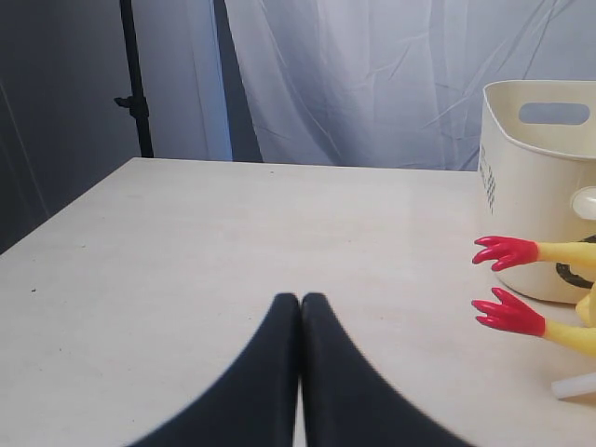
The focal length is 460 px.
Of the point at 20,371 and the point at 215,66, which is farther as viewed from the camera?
the point at 215,66

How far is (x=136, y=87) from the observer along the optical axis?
0.814 metres

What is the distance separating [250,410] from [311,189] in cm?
56.9

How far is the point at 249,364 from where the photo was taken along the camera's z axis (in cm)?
8.1

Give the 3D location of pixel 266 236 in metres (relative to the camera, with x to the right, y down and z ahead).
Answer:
(-0.035, 0.039, 0.530)

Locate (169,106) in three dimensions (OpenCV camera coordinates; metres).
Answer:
(-0.309, -0.234, 1.118)

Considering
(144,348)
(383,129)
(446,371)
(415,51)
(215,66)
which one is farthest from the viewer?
(215,66)

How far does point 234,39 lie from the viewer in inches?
36.31

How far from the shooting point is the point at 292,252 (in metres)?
0.497

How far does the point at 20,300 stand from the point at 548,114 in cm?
66.4

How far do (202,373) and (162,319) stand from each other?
0.254 ft

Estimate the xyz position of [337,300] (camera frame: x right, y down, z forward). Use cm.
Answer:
(3.8, 9.0, 42.5)

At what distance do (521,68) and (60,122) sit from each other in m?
1.144

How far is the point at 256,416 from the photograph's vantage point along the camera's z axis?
0.214 ft

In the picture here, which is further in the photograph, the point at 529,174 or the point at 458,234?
the point at 458,234

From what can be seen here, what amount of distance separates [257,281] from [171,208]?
0.664 ft

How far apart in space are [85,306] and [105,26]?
0.867 m

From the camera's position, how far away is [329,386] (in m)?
0.075

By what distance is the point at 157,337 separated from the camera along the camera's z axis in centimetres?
39.2

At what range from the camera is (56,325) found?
41.0 cm

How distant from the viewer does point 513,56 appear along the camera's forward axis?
2.340 ft

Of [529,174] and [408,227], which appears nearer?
[529,174]

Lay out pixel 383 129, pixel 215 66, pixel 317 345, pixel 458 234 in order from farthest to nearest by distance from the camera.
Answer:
pixel 215 66, pixel 383 129, pixel 458 234, pixel 317 345
